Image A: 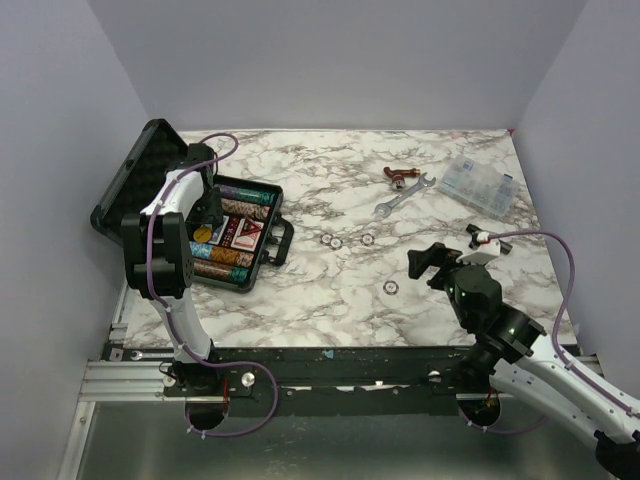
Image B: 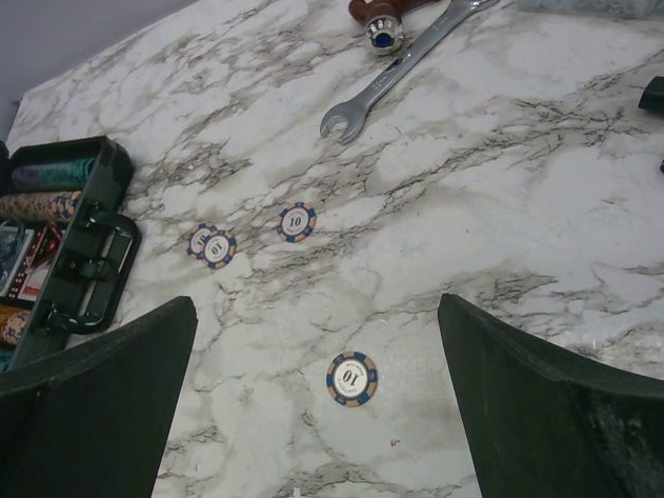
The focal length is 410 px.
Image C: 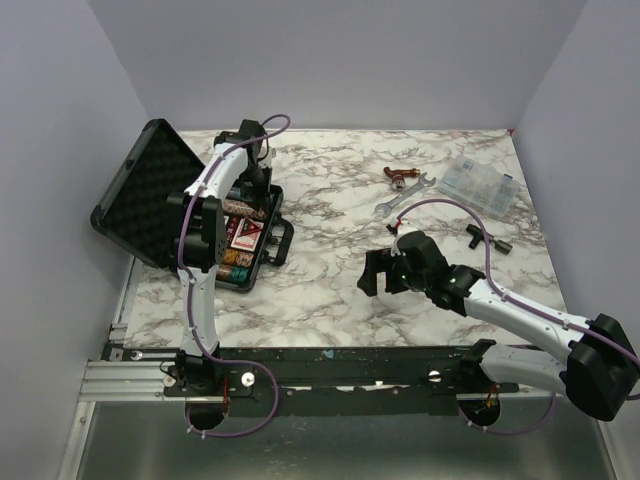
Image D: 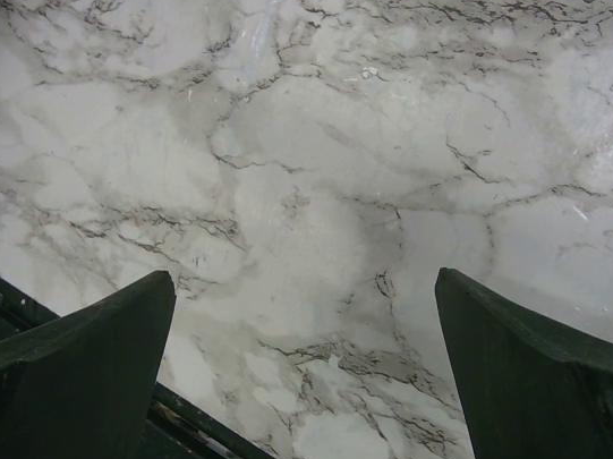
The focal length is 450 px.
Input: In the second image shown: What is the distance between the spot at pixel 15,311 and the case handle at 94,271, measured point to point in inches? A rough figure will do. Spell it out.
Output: four inches
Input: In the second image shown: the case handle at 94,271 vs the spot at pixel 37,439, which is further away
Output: the case handle at 94,271
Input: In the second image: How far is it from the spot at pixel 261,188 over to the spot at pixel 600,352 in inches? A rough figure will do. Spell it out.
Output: thirteen inches
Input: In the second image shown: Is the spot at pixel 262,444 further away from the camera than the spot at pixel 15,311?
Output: no
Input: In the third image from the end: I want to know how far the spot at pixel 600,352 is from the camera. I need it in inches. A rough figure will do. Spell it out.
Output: ten inches
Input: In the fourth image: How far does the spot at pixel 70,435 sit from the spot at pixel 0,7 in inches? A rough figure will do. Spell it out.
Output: thirteen inches
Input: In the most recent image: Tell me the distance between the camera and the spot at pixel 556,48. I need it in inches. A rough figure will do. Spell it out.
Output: seven inches
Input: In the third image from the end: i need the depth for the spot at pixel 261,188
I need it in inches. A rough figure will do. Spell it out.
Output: seventeen inches
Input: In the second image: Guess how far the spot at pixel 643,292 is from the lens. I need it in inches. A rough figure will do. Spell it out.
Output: ten inches
